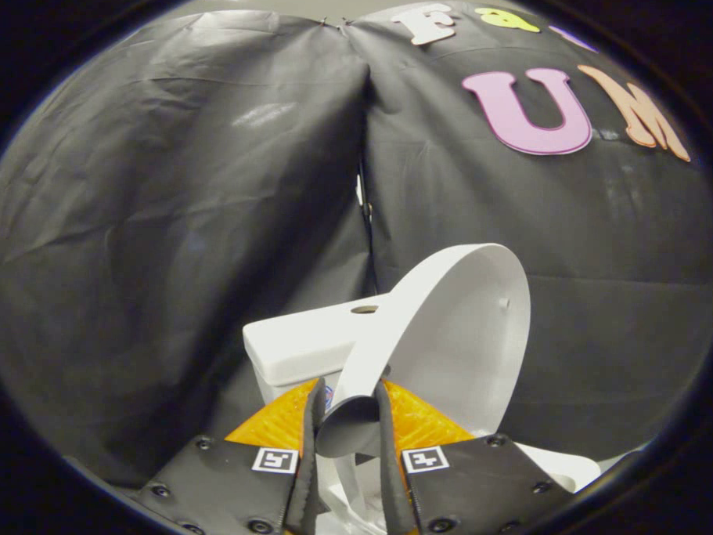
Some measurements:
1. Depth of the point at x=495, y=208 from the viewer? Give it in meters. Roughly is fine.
0.49 m
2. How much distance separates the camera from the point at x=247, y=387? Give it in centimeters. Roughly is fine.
39 cm
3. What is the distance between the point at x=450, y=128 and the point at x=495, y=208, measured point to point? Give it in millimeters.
259 mm
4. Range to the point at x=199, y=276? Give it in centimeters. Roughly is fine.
36 cm
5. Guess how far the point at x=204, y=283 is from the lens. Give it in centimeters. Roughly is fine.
37 cm
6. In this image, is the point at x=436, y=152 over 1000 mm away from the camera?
no
